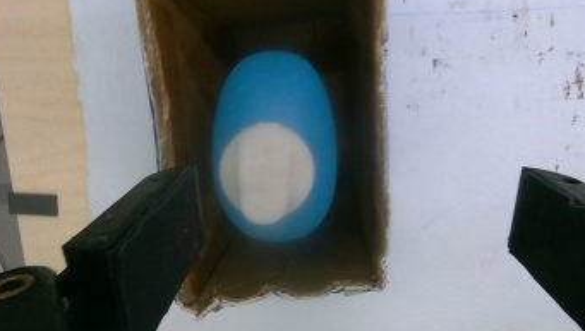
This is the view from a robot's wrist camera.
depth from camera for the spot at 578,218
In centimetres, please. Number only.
7.1
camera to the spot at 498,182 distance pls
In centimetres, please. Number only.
32.5
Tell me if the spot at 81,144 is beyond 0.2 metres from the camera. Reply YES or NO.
YES.
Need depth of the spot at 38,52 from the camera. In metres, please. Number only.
0.336
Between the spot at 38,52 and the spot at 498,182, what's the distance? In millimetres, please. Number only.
423
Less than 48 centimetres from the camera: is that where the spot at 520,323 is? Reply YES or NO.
YES.
